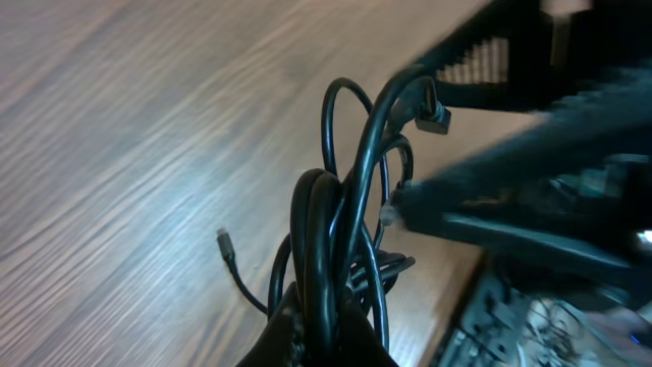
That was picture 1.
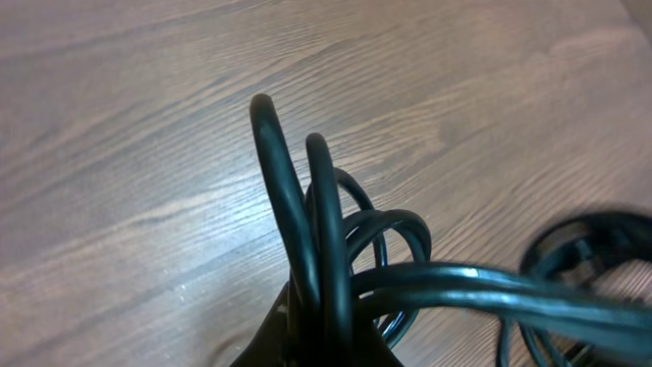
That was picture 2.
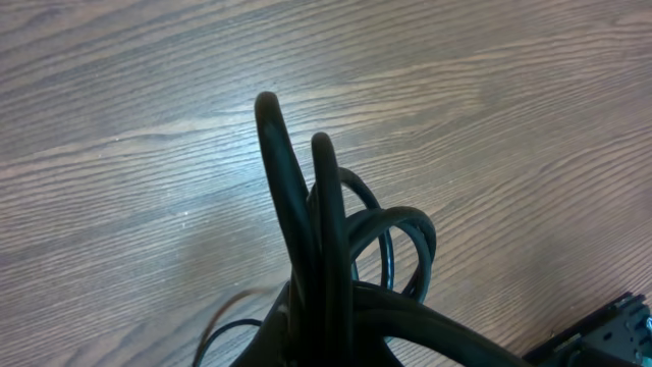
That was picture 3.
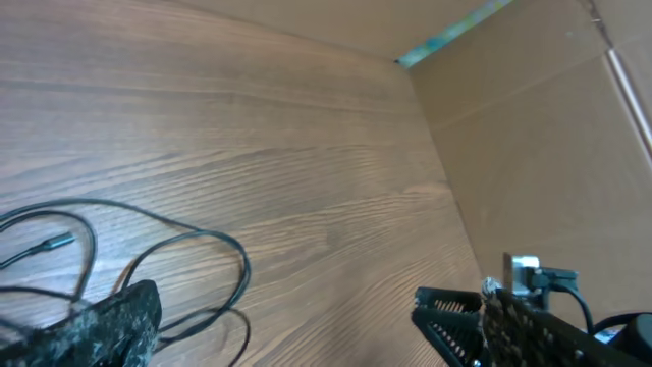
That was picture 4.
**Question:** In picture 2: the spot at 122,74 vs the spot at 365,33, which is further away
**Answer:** the spot at 365,33

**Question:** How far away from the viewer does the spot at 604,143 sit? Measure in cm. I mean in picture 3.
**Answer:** about 45.9 centimeters

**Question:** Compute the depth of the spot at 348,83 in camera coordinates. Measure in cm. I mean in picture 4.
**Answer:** about 78.3 centimeters

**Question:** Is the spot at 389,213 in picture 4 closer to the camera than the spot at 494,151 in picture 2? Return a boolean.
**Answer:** false

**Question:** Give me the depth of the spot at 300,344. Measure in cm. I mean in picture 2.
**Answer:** about 6.2 centimeters

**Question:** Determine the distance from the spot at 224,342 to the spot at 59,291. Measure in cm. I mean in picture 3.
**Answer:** about 14.1 centimeters

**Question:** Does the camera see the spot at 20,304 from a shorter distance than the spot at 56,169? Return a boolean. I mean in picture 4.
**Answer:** true

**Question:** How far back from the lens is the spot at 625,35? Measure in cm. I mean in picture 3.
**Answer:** about 49.0 centimeters

